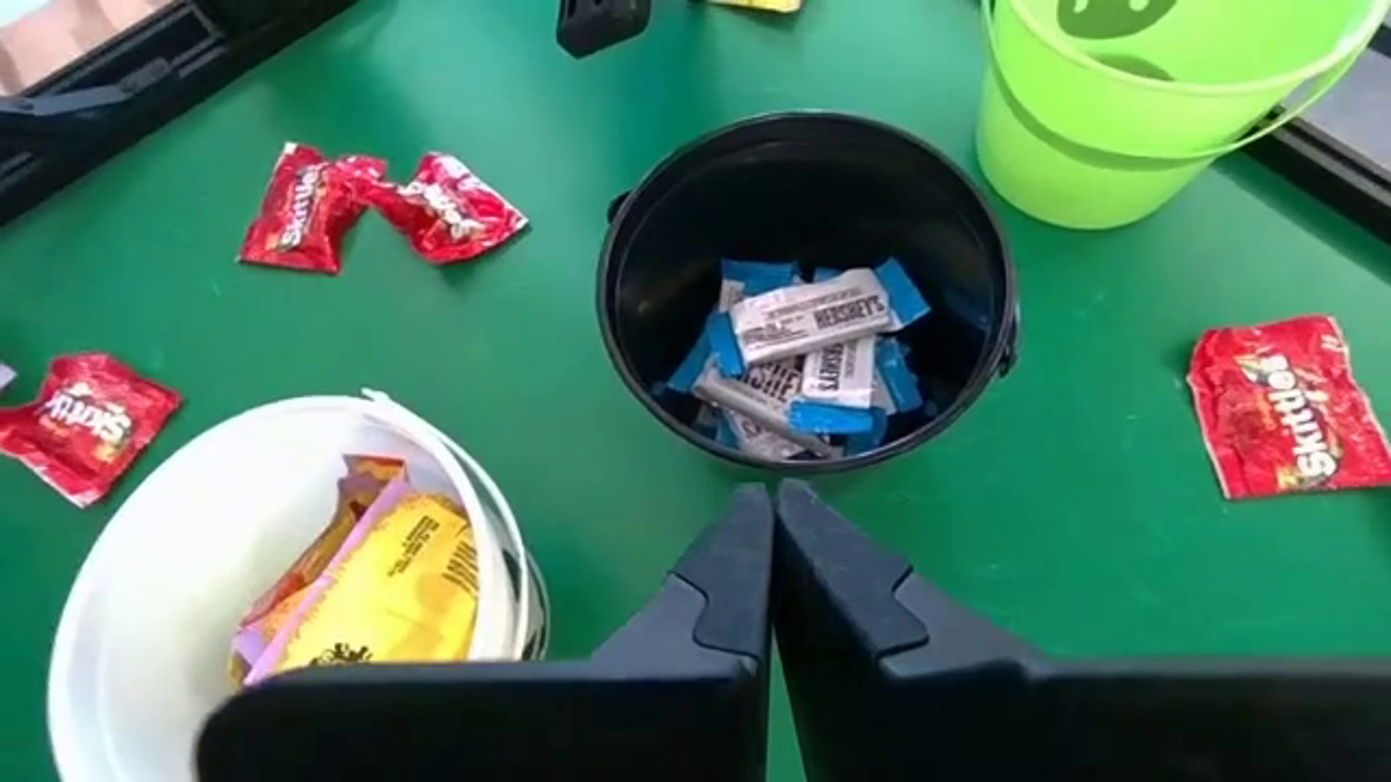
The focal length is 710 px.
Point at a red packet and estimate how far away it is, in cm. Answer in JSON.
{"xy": [1292, 431], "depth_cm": 32.0}
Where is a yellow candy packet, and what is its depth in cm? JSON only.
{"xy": [387, 607], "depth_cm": 25.4}
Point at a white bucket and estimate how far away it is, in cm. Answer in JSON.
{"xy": [220, 520], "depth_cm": 26.9}
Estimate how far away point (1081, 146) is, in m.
0.306
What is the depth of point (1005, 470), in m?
0.333
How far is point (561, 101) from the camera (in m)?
0.443
